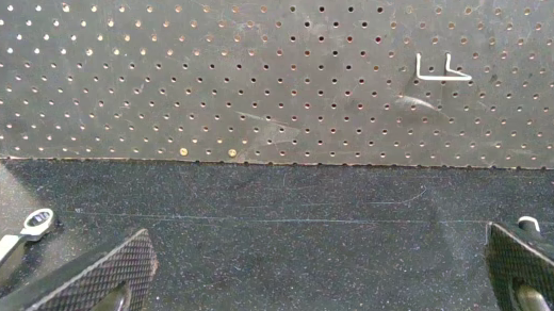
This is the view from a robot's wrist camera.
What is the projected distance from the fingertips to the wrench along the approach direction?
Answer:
136 millimeters.
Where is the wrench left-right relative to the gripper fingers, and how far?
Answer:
244 millimeters left.
